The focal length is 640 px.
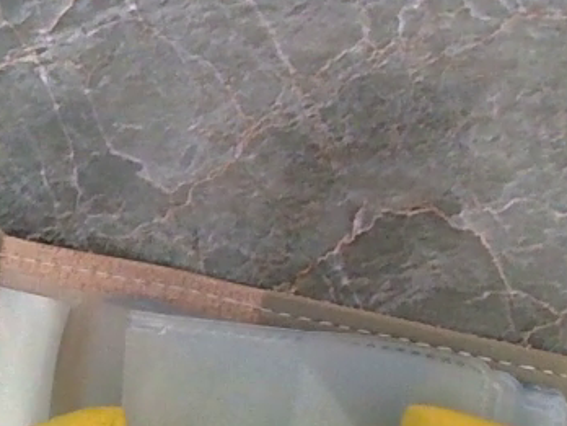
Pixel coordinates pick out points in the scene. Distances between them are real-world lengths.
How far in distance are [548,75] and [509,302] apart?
0.034m

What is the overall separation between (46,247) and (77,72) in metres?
0.029

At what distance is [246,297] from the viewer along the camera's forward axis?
102 mm

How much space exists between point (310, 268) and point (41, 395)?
0.050 meters

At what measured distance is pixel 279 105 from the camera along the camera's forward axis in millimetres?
99

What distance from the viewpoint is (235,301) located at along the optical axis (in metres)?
0.103

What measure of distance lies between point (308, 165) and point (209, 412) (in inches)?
1.59

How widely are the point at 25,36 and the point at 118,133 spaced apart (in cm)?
2.3

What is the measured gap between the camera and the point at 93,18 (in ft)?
0.331

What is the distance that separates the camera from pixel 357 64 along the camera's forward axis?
0.096 m

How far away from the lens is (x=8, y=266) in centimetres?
10.6

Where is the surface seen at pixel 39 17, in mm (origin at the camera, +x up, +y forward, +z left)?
(32, 102, 40)

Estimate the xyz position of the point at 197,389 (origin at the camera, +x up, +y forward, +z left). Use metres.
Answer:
(-0.027, 0.097, 0.013)

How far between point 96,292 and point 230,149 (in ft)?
0.108

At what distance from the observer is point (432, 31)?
0.095 m

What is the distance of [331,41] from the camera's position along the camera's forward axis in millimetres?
97

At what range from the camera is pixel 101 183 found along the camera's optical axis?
10.3cm

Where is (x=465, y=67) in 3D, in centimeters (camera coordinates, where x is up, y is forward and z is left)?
(2.2, 9.5, -2.7)
